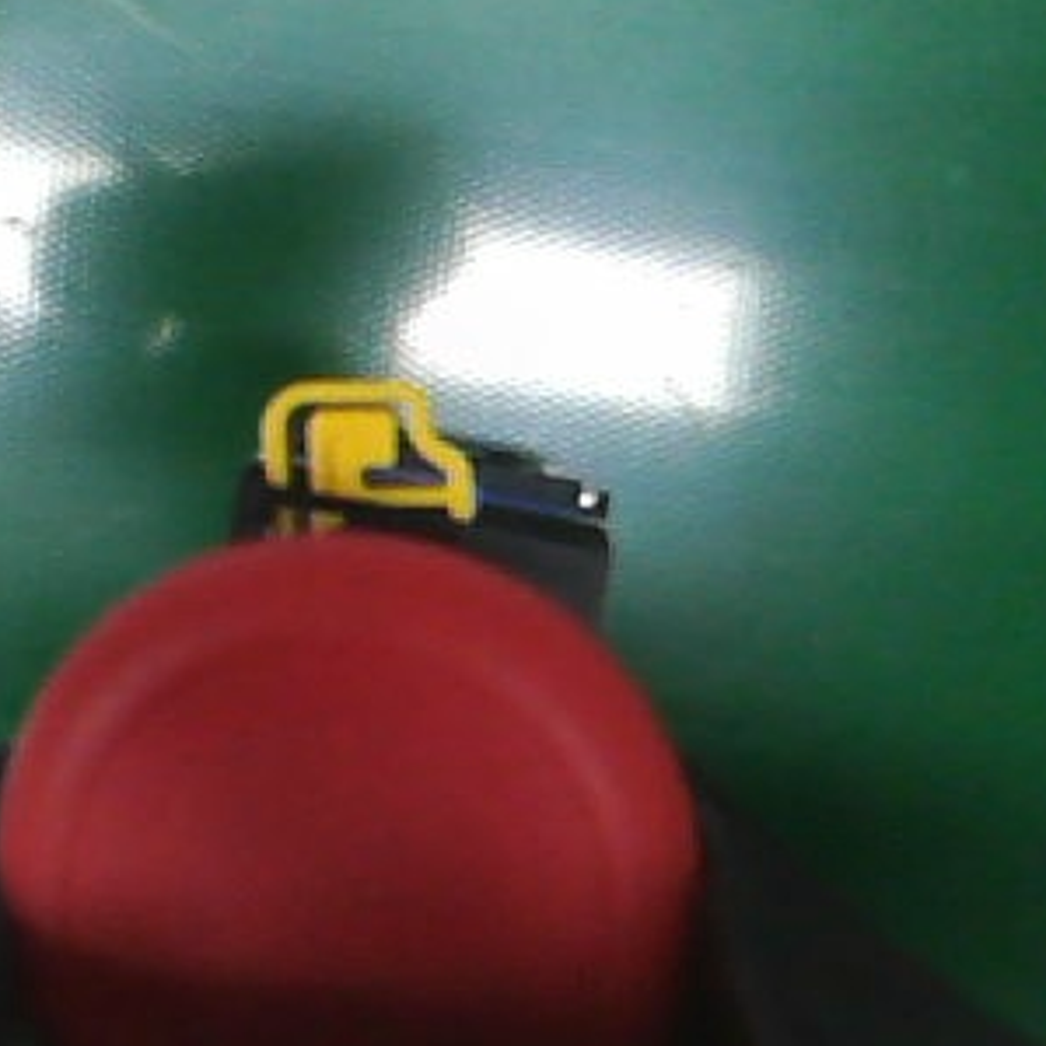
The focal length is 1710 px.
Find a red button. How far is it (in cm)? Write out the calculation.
Location: (351, 855)
Edges: (26, 964), (688, 798)
Apparent span = √((688 - 26)² + (964 - 798)²) = 682 px
Actual span ≈ 3.9 cm
Distance from the camera = focal length · actual span / apparent span = 1710 · 3.9 / 682 = 9.8 cm
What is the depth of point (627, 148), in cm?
16.3
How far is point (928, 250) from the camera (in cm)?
16.4
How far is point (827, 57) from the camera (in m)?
0.162
